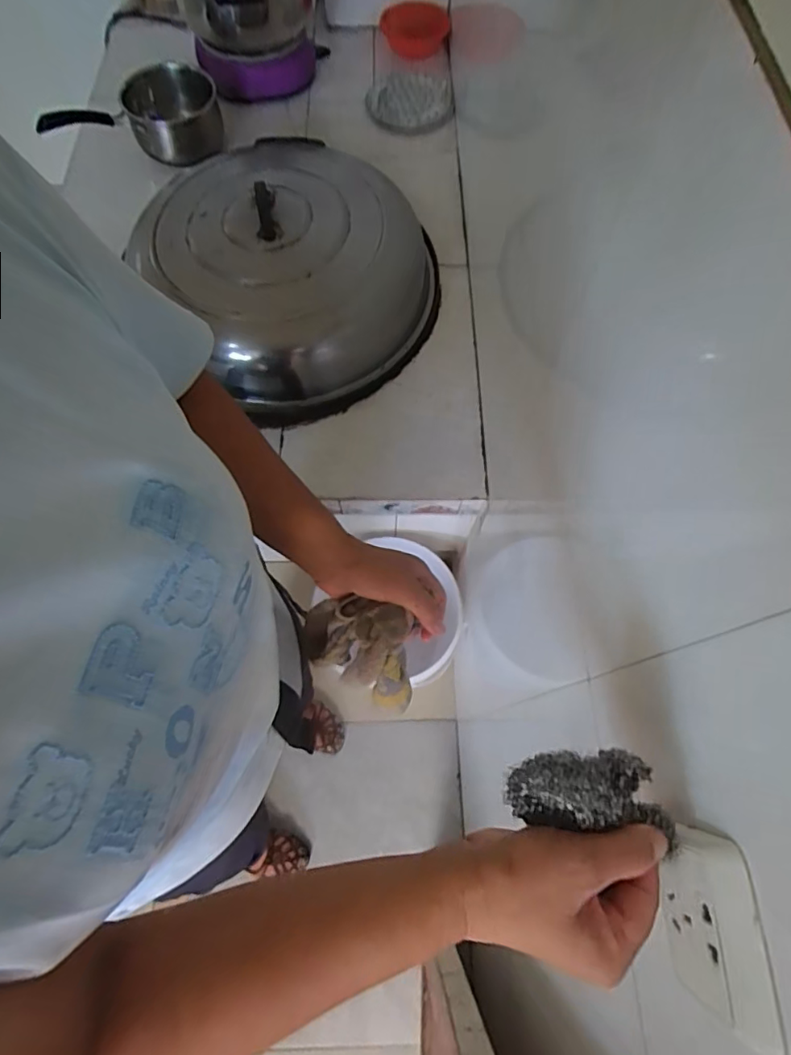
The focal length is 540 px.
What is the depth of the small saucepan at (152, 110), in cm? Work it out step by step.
Edge pixels: (46, 112), (217, 153)
Physical span ≈ 32.8 cm
Span in the image = √((217 - 46)² + (153 - 112)²) = 176 px
Depth = focal length · physical span / span in the image = 540 · 32.8 / 176 = 100.6 cm
